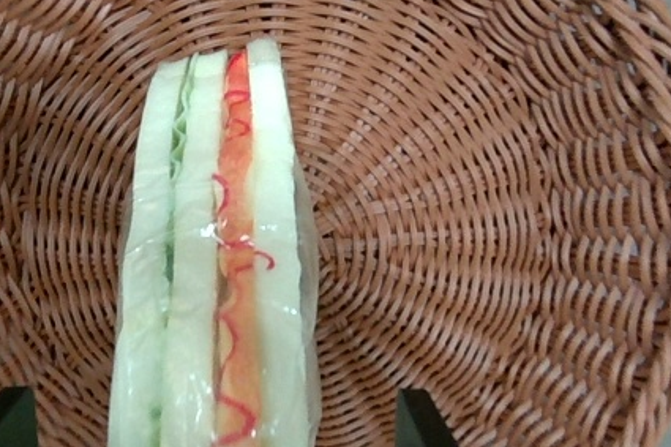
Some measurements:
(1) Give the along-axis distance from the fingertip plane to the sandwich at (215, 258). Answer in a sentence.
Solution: In the pointing direction, the distance still to close between the jaws and the sandwich at (215, 258) is 9mm.
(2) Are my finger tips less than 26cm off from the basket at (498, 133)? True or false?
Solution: true
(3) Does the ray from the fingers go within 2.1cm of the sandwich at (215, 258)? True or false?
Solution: false
